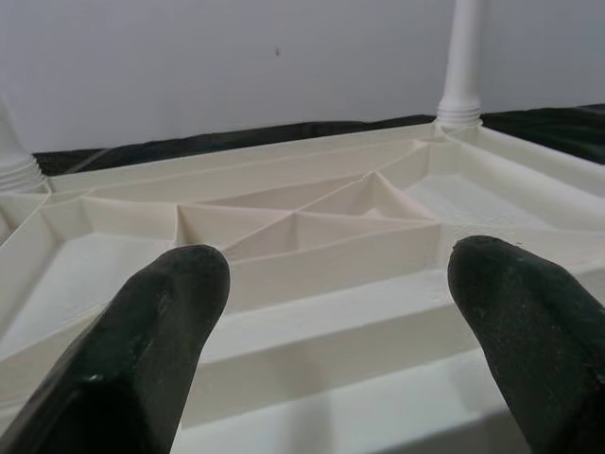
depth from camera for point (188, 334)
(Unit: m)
0.080 m
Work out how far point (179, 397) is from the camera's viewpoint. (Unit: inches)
2.9 in
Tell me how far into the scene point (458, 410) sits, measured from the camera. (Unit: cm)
16.2 cm
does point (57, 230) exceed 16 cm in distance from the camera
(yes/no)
yes
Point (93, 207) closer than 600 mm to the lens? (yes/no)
yes
